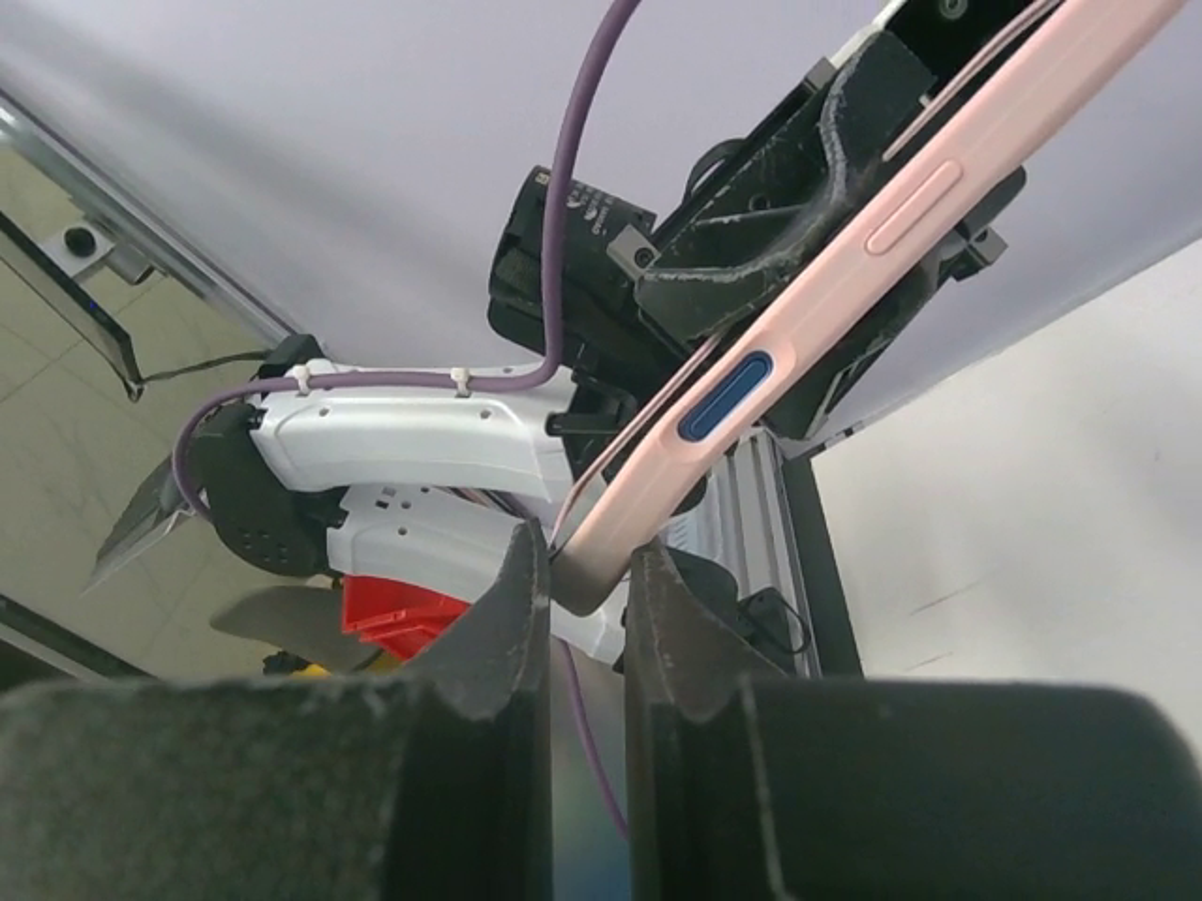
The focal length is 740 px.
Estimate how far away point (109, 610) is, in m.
2.30
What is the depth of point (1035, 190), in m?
0.60
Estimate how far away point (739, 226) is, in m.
0.18
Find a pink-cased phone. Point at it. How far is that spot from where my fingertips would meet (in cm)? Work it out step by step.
Where the fingertips would meet: at (596, 546), depth ≈ 14.9 cm
Pink-cased phone: at (1086, 38), depth ≈ 10.3 cm
Ahead = object depth − fingertip depth = 10.3 − 14.9 = -4.6 cm
Right of the fingertips ≈ 7.0 cm
Down from the fingertips ≈ -7.7 cm
Distance = √(ahead² + right² + down²) = √((-4.6)² + 7.0² + (-7.7)²) = 11.4 cm
